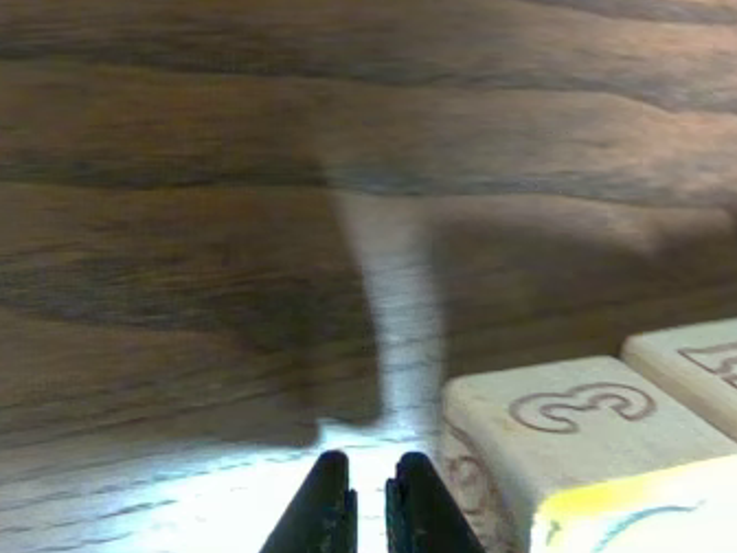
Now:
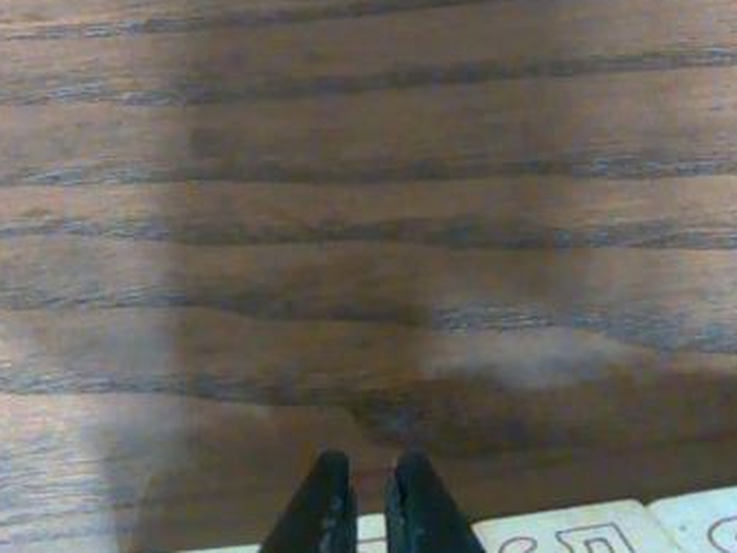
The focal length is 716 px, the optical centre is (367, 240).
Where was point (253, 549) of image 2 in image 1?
[609, 366]
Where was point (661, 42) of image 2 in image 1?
out of view
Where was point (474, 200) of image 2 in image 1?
out of view
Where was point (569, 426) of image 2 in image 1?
out of view
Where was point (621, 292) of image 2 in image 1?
out of view
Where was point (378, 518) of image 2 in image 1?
[715, 328]
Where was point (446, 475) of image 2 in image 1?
out of view
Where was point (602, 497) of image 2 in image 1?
out of view
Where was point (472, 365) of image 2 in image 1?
out of view
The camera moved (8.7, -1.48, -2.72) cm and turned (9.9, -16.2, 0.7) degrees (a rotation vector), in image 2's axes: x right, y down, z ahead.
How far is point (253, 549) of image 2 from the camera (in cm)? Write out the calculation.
Same point in image 1: (609, 366)
Lens distortion: small
Without the rotation = (609, 366) rotated by (-9.9, 16.2, -0.7) degrees = (891, 527)
Parallax in x = 891 - 253 = 638 px
Pixels from centre = 891 - 367 = 524 px
Depth = (focal length · move right - pixels from centre · move ahead) / parallax = (716 · 8.7 - 524 · (-2.72)) / 638 = (6229.2 - (-1425.28)) / 638 = 7654.48 / 638 = 12.0 cm
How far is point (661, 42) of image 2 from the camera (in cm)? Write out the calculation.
Same point in image 1: out of view, so can't triangulate
Estimated depth ≈ 11.4 cm
